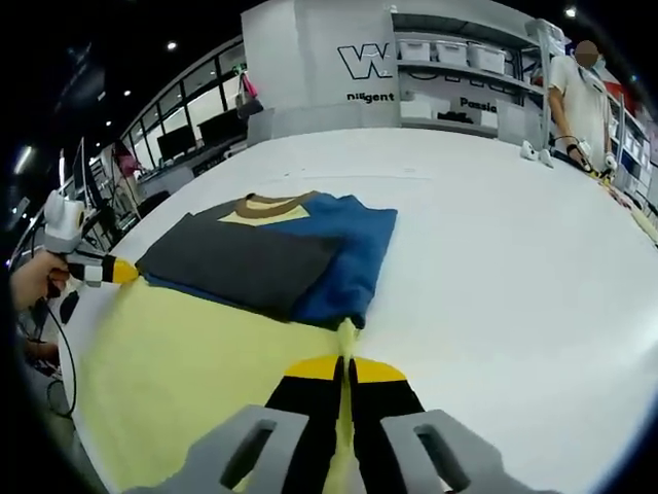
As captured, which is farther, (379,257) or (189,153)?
(189,153)

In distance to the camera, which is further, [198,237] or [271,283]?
[198,237]

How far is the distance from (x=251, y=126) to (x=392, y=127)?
5.133ft

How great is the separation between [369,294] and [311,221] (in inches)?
4.92

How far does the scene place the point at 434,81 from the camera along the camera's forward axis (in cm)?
162.6

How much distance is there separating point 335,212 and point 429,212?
0.111m

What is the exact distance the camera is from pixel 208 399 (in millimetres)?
102

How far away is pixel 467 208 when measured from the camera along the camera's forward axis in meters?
0.238

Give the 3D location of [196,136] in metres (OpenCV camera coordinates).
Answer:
(-2.668, -2.234, 2.861)

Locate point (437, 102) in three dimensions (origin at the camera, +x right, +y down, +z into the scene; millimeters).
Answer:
(914, -1486, 1534)

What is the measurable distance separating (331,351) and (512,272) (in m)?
0.169

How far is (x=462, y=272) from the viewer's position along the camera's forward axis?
0.163 m

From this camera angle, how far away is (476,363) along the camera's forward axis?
10.5 centimetres

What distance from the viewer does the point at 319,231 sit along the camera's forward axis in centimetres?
22.4

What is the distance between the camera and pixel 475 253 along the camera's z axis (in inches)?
6.97

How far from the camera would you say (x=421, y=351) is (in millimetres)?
120

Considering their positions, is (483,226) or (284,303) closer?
(284,303)

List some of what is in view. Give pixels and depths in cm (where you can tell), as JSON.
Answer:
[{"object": "shirt", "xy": [278, 252], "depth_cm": 20.3}, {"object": "person", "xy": [584, 98]}]
